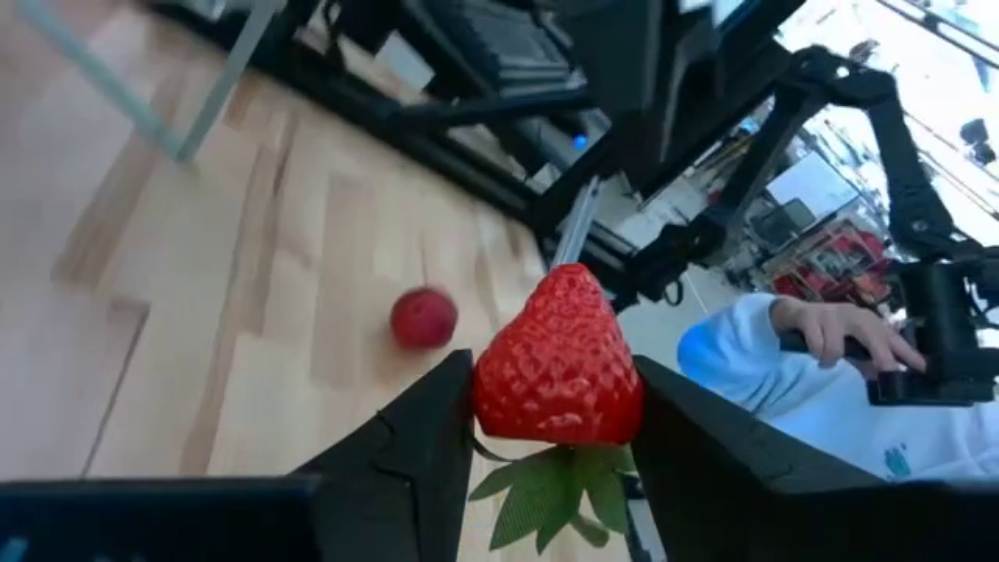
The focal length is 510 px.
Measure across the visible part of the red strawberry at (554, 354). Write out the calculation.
True size ≈ 2.7 cm
Endpoints: (483, 354), (629, 354)
Size in the image = 629 - 483 = 146 px
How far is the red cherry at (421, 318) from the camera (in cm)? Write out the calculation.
True size ≈ 4.5 cm
Endpoints: (391, 318), (456, 318)
Size in the image = 456 - 391 = 65 px
Distance = focal length × true size / size in the image = 510 × 4.5 / 65 = 35.3 cm
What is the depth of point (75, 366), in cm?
22.1
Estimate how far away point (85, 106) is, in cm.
30.3
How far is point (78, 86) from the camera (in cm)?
30.9
